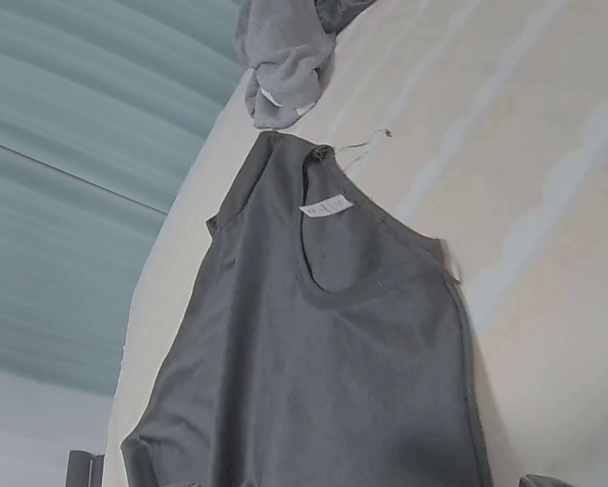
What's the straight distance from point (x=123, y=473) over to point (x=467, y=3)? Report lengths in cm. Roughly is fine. approx. 89 centimeters
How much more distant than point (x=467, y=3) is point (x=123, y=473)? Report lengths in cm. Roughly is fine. approx. 35 centimeters
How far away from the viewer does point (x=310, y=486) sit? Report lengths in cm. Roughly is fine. approx. 15 centimeters
